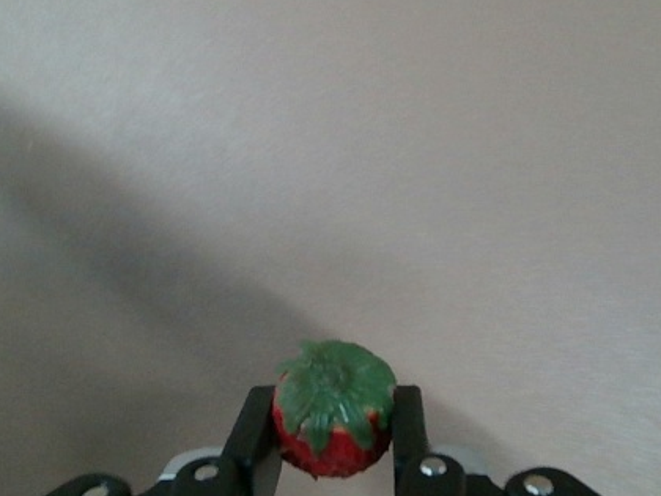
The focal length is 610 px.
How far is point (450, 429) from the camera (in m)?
0.205
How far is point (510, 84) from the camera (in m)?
0.229
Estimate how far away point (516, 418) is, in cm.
20.4
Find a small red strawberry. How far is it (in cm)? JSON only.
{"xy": [334, 389], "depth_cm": 14.8}
